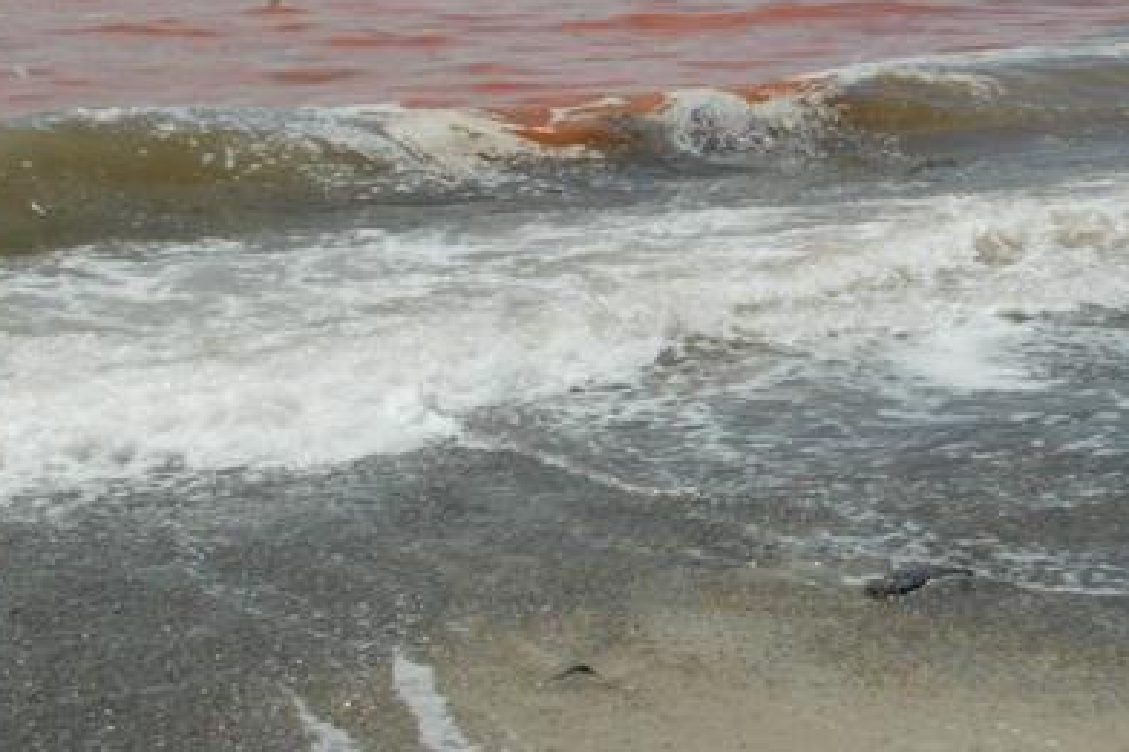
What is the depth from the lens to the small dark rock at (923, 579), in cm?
549.6
